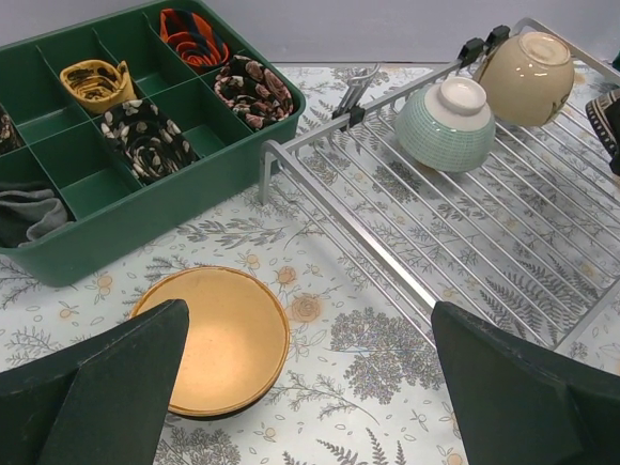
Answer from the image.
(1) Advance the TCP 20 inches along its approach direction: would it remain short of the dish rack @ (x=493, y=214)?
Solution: no
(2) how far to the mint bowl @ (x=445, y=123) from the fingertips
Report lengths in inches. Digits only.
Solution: 13.5
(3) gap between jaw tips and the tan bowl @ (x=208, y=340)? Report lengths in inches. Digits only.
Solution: 6.7
